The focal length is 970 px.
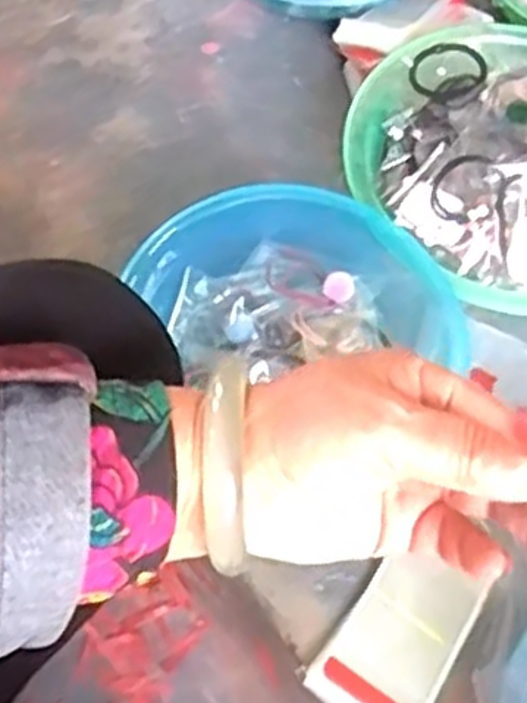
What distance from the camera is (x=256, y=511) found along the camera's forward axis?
0.334 meters

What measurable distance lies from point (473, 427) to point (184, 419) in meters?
0.096

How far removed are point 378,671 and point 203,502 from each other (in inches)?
12.33

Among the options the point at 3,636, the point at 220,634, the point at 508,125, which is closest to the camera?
the point at 3,636

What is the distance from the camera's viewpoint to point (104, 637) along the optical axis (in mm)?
782

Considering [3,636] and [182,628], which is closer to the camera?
[3,636]

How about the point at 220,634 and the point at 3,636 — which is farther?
the point at 220,634

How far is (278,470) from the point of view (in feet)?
1.062

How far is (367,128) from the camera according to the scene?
70.4 cm

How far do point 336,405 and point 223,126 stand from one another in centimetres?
48.2

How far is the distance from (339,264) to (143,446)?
14.10 inches

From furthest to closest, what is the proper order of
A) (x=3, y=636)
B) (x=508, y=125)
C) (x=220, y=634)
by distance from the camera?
1. (x=220, y=634)
2. (x=508, y=125)
3. (x=3, y=636)

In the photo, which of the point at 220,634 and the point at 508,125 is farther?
the point at 220,634

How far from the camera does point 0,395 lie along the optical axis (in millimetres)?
322

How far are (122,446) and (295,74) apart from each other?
533mm

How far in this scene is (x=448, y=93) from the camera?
27.95 inches

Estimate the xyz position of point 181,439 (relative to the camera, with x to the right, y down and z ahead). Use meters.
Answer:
(-0.028, 0.029, 0.330)

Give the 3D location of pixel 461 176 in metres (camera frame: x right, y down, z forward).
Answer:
(0.139, -0.124, 0.678)

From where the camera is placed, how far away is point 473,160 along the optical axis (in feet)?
2.209

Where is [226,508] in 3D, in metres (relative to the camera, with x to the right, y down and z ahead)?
(-0.013, 0.052, 0.332)

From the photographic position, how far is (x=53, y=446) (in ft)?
1.036

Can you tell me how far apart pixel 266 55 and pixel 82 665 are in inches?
20.01

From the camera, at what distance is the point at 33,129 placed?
75.1cm
